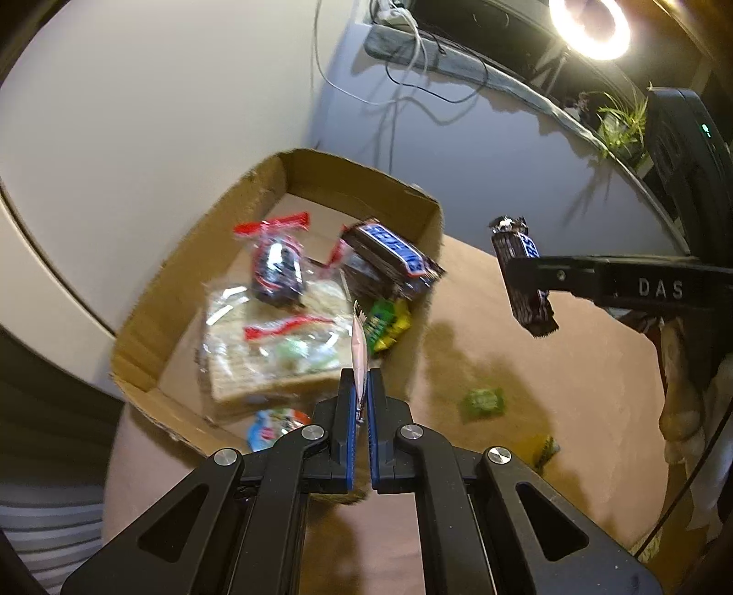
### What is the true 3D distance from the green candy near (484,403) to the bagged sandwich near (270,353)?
7.0 in

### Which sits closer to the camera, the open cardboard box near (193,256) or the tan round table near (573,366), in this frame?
the open cardboard box

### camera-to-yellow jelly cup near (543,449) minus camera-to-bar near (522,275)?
2.4 in

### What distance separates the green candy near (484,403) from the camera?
8.5 in

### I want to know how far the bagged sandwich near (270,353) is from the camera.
6.0 in

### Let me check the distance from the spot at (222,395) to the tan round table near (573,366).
14.2 in

